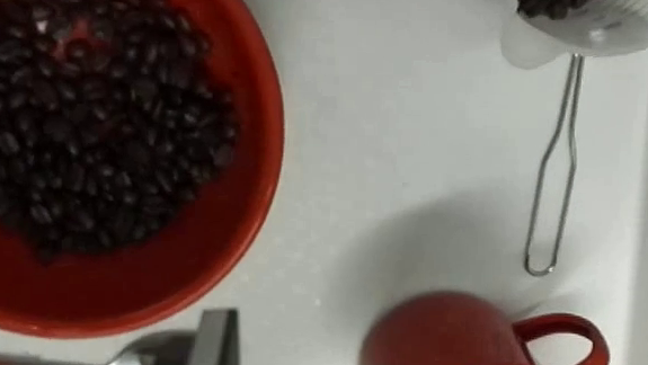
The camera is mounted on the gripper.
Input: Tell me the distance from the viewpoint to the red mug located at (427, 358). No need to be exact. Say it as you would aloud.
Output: Thirty-five centimetres.
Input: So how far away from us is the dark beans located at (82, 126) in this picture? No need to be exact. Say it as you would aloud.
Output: Thirty-five centimetres.
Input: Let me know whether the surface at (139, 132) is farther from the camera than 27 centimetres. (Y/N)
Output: Y.
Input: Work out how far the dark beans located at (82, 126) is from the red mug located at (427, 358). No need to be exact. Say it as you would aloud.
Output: Seventeen centimetres.
